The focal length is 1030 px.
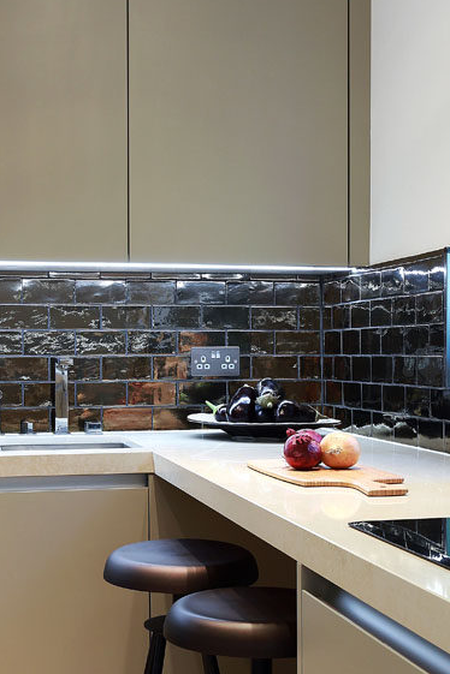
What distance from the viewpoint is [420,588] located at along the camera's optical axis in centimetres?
98

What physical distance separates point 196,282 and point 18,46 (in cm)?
87

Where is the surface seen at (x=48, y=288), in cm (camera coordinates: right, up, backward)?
(-53, 14, -308)

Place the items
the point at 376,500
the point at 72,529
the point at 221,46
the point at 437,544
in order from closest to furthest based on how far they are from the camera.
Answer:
the point at 437,544 < the point at 376,500 < the point at 72,529 < the point at 221,46

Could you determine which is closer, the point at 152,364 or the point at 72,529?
the point at 72,529

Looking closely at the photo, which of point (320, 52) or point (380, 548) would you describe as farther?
point (320, 52)

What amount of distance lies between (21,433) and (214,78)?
1158 mm

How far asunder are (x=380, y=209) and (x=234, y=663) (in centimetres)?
131

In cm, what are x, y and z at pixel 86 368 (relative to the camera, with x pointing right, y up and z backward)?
(-42, -10, -310)

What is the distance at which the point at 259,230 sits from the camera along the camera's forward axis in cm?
293

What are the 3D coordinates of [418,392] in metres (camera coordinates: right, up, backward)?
(0.49, -0.14, -2.64)

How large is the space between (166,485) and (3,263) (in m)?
0.85

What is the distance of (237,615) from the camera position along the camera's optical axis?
5.33 feet

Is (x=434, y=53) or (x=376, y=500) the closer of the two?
(x=376, y=500)

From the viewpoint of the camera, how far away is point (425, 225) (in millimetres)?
2623

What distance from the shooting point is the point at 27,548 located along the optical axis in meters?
2.42

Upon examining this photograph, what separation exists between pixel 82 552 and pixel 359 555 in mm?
1436

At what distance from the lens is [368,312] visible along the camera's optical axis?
2988 mm

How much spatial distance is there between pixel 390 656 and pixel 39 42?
2163 mm

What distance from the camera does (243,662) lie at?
2.50m

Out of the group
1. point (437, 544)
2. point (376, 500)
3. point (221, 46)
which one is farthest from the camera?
point (221, 46)

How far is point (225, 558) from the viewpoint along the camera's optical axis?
1.98 m

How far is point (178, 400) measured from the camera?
3.17 meters
